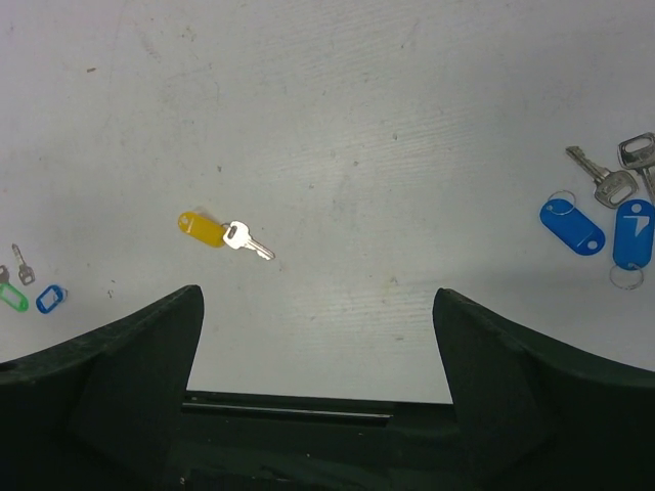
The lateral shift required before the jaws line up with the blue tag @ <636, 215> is 213 millimetres to the right.
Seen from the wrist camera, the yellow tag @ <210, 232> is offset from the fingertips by 105 millimetres to the left.
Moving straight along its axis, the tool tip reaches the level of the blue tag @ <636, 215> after 107 millimetres.
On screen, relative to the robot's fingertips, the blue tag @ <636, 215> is higher.
